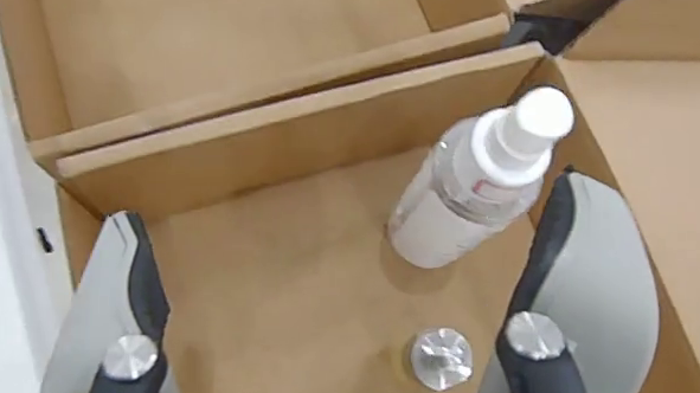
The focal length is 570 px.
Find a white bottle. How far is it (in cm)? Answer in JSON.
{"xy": [482, 176], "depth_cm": 17.8}
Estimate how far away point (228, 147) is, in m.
0.23
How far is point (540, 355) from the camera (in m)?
0.09
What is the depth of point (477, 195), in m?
0.19
